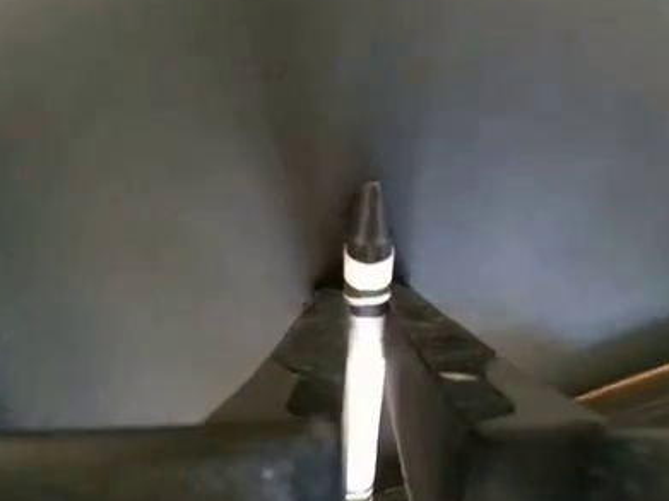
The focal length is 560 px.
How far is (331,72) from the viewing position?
7.9cm

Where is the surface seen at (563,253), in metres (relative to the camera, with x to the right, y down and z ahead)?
(0.042, 0.001, 0.103)

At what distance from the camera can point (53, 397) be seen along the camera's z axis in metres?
0.117

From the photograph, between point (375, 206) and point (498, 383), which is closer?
point (498, 383)

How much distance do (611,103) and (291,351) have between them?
6.2 centimetres

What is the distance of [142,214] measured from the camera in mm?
91

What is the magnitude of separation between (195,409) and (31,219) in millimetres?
55

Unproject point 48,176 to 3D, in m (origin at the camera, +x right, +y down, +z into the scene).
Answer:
(-0.045, -0.012, 0.085)

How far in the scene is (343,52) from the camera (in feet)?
0.253

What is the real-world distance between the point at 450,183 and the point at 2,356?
92mm

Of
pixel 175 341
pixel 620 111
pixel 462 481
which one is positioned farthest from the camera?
pixel 175 341

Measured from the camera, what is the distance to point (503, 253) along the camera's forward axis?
102mm

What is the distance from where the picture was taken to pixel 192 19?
73mm

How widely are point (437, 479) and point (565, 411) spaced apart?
20mm

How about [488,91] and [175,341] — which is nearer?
[488,91]

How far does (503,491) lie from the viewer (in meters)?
0.056

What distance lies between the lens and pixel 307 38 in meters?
0.076

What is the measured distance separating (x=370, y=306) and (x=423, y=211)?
0.020 metres

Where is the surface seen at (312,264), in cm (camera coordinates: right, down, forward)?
(-0.4, 0.2, 10.0)

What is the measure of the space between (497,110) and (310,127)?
0.029 m

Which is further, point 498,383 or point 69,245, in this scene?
point 69,245

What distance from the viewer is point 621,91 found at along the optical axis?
85 millimetres

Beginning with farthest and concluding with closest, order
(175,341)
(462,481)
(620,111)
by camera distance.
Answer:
(175,341), (620,111), (462,481)
